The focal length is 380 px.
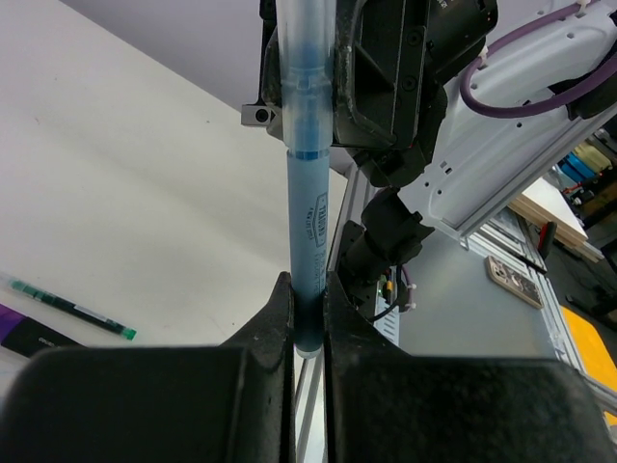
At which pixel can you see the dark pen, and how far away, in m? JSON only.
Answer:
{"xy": [69, 307], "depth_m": 0.340}

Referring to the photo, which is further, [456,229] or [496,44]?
[456,229]

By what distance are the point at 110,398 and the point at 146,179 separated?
1.672 feet

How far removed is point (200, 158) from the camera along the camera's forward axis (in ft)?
1.887

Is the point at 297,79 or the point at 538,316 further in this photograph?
the point at 538,316

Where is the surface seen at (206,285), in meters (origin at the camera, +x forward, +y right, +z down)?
(0.438, -0.124, 0.060)

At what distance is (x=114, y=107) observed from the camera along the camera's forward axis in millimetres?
550

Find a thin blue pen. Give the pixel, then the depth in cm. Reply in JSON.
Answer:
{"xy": [308, 231], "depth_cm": 10.6}

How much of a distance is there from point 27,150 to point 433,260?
2.136ft

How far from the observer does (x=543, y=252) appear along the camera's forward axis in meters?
1.025

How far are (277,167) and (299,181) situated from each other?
1.904 ft

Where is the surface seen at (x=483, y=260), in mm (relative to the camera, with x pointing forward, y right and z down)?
(832, 375, 61)

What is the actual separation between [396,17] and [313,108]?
0.089 m

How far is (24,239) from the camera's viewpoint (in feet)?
1.195

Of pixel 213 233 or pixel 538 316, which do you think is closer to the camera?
pixel 213 233

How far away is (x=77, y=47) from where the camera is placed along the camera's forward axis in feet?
1.949

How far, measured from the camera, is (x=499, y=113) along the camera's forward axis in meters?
0.328

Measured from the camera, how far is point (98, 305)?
361 mm

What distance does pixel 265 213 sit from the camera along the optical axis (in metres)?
0.570
